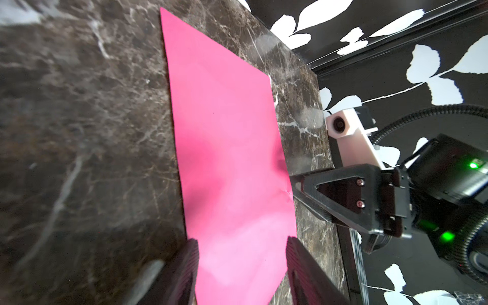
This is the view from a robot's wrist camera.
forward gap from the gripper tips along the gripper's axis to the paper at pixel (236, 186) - 47 mm
